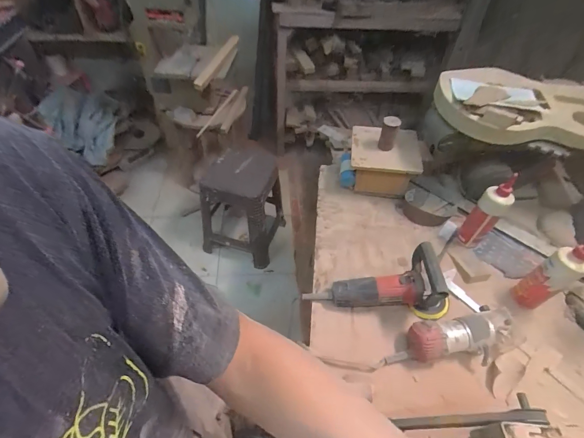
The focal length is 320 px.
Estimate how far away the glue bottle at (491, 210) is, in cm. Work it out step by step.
Edges: (517, 173), (463, 245)
Actual size ≈ 24.1 cm
Apparent size = √((517 - 463)² + (245 - 173)²) = 90 px
Depth = focal length × actual size / apparent size = 320 × 24.1 / 90 = 85.7 cm
